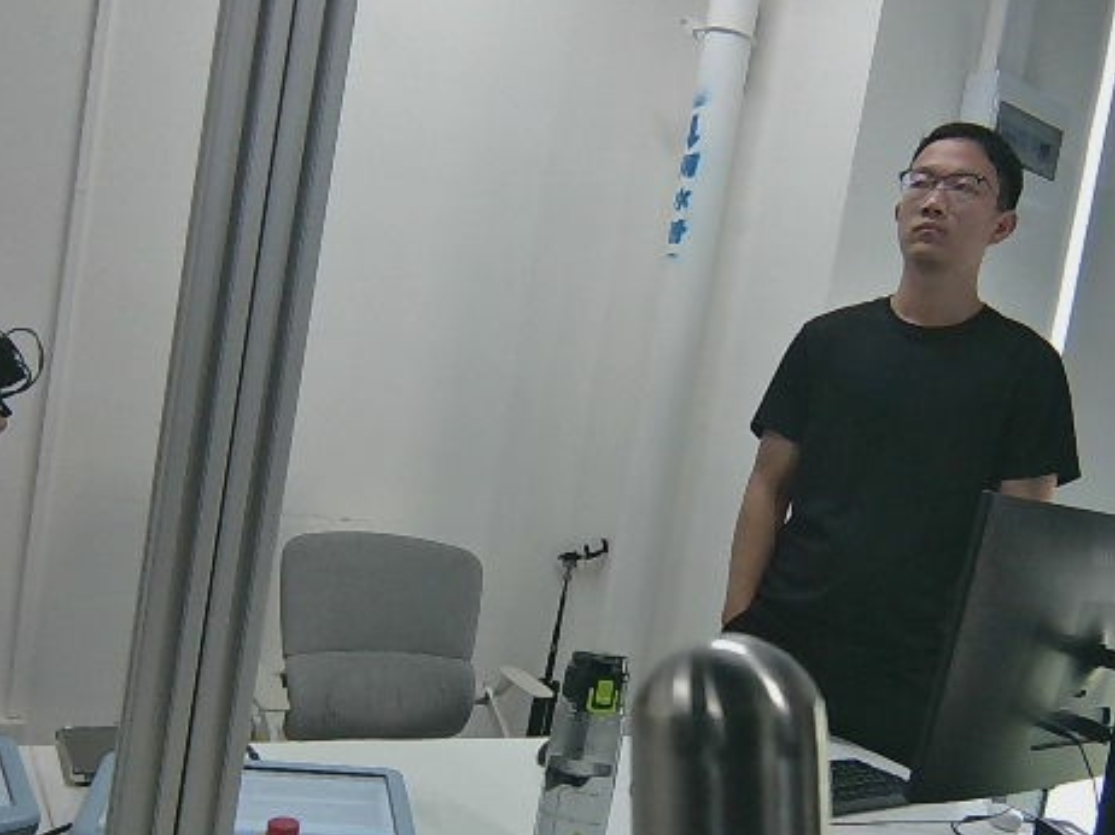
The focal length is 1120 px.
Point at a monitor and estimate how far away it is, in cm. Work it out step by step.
Pixel: (1070, 592)
Edges: (1023, 791), (1087, 511)
Apparent size = sqrt((1087 - 1023)^2 + (791 - 511)^2) = 287 px
True size: about 31.5 cm
Depth = focal length * true size / apparent size = 1120 * 31.5 / 287 = 122.9 cm
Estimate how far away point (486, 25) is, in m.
2.589
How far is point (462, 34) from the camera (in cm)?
256.7
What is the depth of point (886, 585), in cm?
181.0
